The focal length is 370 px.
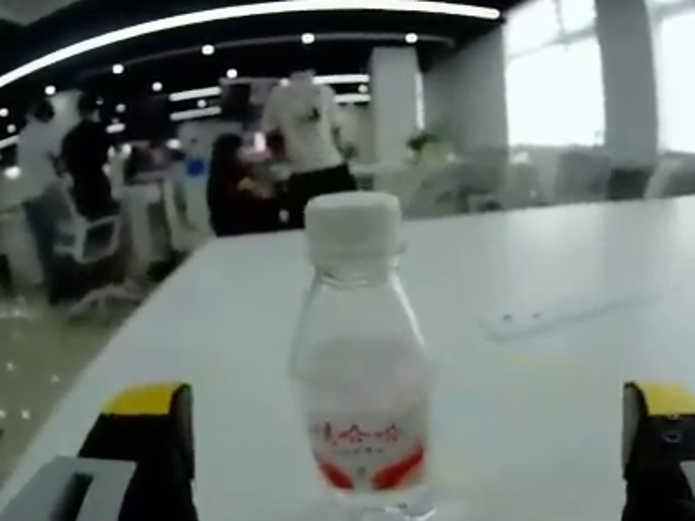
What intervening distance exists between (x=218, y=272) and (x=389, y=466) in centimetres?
57.1

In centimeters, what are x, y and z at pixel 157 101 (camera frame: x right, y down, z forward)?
(-172.9, -132.5, 274.6)

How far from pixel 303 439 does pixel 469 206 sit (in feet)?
7.886

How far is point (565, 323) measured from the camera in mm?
343

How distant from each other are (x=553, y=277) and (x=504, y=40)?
448.3 cm

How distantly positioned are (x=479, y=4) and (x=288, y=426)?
484.0 cm

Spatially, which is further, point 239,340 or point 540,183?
point 540,183

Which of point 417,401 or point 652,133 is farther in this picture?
point 652,133

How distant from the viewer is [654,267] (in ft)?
1.422

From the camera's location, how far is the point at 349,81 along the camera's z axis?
5039 millimetres

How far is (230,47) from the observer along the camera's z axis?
14.179 ft

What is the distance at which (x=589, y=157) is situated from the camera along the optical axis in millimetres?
2006

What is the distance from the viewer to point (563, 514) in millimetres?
142

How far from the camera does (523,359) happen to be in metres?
0.299

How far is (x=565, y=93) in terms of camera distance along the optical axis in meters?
2.869

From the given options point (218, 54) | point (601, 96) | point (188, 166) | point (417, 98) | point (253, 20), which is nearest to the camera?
point (601, 96)

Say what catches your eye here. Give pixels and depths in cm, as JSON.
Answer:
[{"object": "white bench", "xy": [669, 276], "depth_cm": 39.5}, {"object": "white cap", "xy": [354, 229], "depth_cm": 11.1}]

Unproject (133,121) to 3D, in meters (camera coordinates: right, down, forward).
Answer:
(-1.945, -1.153, 2.714)
